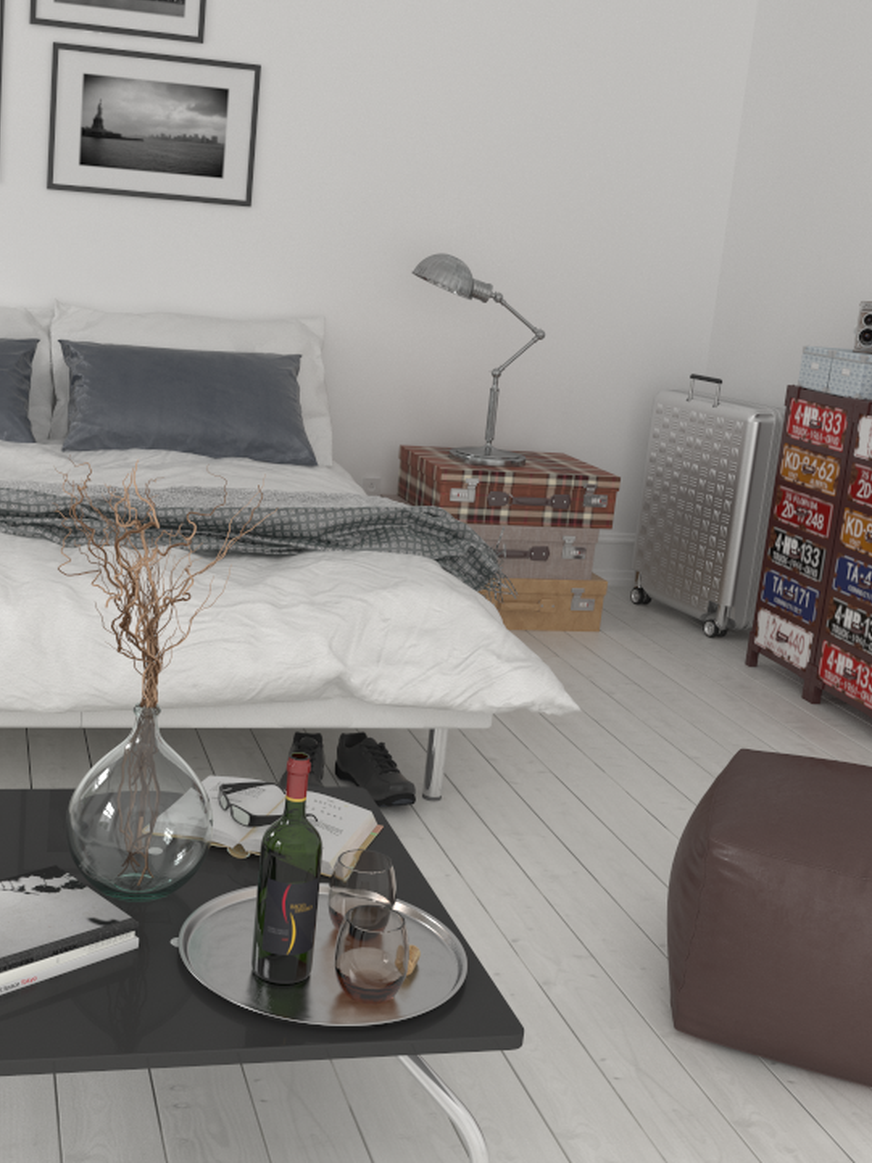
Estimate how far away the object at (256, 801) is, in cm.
232.7
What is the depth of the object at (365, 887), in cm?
202.0
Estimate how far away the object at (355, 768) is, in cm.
333.4
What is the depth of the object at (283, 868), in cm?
186.9
